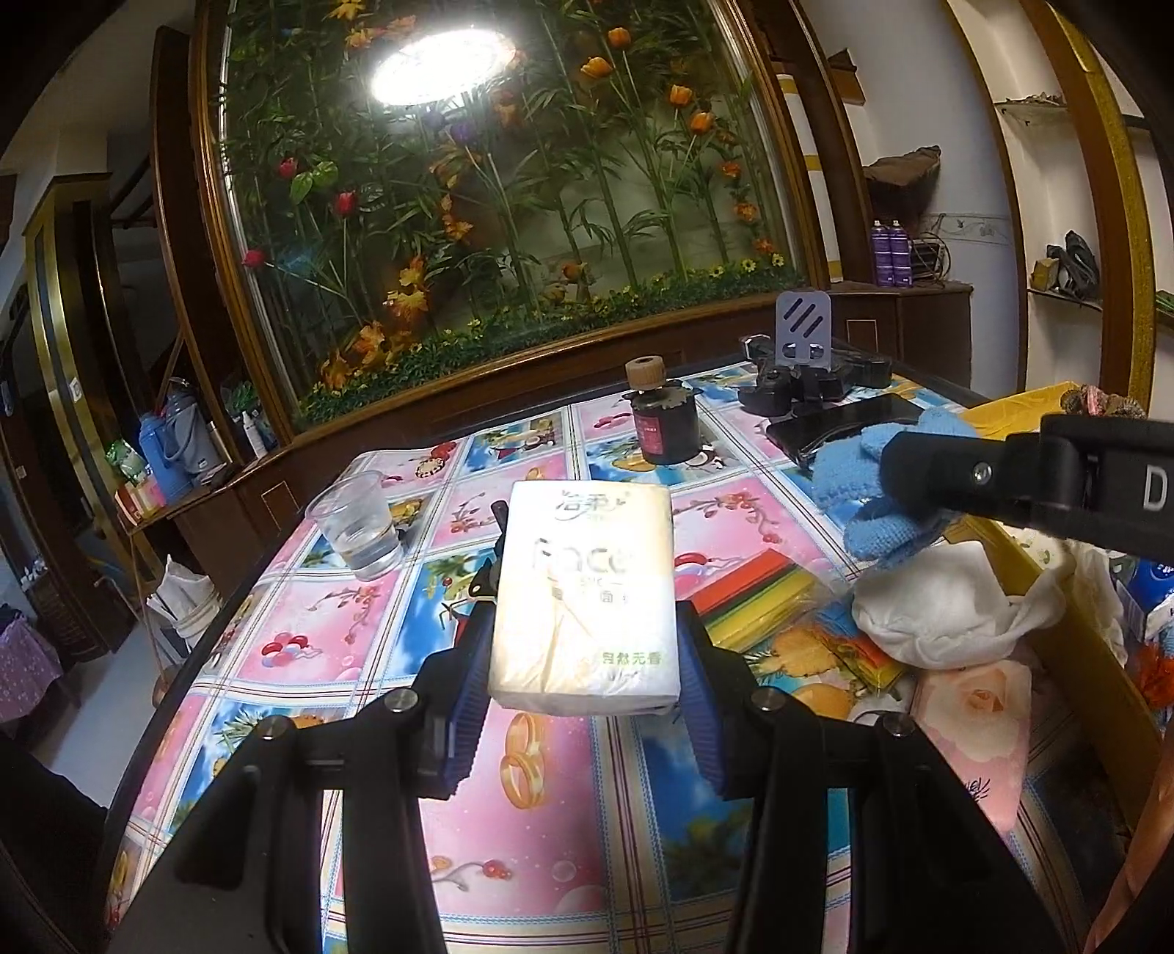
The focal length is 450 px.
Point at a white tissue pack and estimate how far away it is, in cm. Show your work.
Location: (585, 630)
Edges: (497, 598), (673, 598)
Span in the image = 673 - 497 = 176 px
Real span ≈ 4.6 cm
Depth = focal length * real span / span in the image = 450 * 4.6 / 176 = 11.8 cm
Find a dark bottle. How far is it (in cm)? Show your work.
Location: (662, 405)
Edges: (648, 356), (680, 462)
Span in the image = sqrt((680 - 648)^2 + (462 - 356)^2) = 111 px
Real span ≈ 9.7 cm
Depth = focal length * real span / span in the image = 450 * 9.7 / 111 = 39.3 cm
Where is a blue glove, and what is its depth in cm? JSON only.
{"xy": [886, 534], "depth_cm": 11.2}
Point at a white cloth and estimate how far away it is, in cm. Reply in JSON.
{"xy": [939, 610], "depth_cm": 13.0}
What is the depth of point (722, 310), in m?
1.199
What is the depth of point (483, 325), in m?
1.272
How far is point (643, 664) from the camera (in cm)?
10.2
